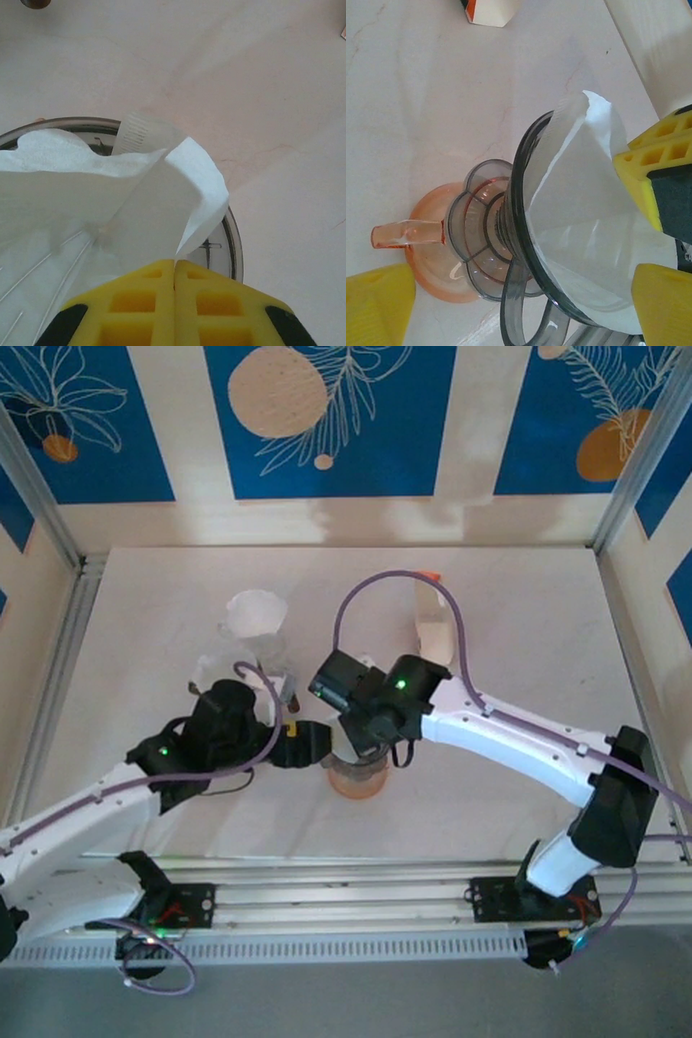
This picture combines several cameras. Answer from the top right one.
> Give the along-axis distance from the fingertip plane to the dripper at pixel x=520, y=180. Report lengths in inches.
Roughly 1.3 in.
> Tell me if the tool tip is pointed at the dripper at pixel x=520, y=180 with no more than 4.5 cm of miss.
Yep.
